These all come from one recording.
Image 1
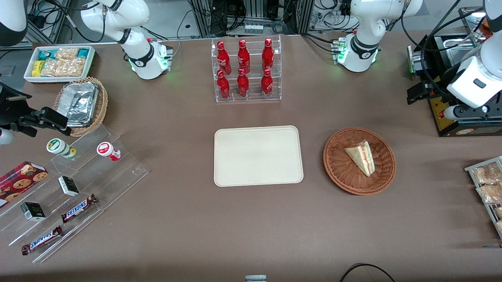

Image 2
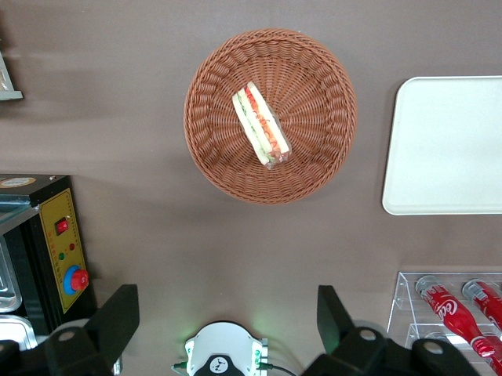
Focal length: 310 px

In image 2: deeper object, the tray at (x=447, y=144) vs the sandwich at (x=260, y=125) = The tray.
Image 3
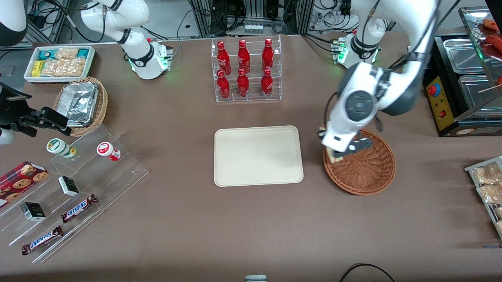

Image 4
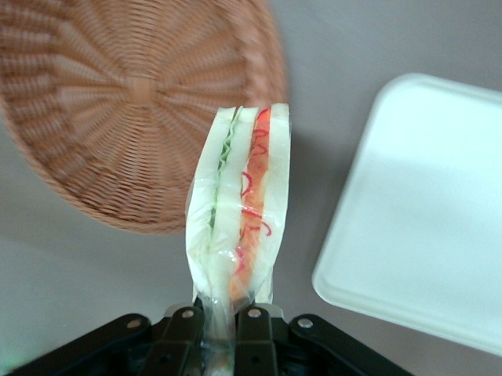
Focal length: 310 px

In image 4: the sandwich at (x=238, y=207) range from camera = 136 millimeters.
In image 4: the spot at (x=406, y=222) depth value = 331 millimeters.
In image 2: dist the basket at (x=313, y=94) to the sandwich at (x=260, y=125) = 130 millimeters.
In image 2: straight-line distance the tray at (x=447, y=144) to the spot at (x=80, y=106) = 696 millimeters.
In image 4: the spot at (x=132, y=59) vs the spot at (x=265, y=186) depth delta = 168 millimeters.
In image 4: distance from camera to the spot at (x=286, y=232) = 360 millimeters.
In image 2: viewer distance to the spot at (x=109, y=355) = 118 millimeters.
